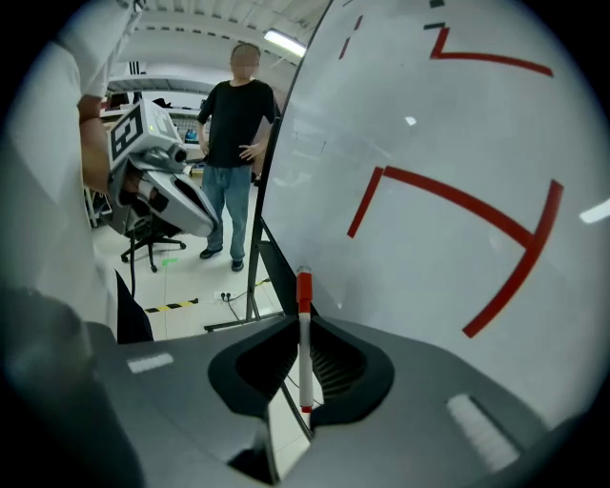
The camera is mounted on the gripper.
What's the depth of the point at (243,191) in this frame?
Its depth is about 981 millimetres.
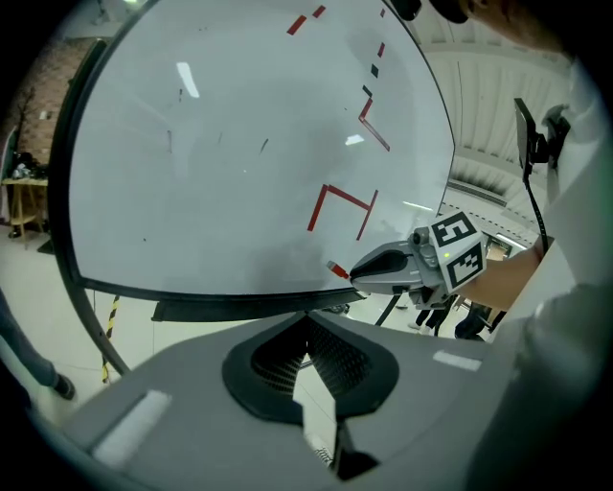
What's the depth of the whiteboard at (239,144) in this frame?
Its depth is about 142 millimetres.
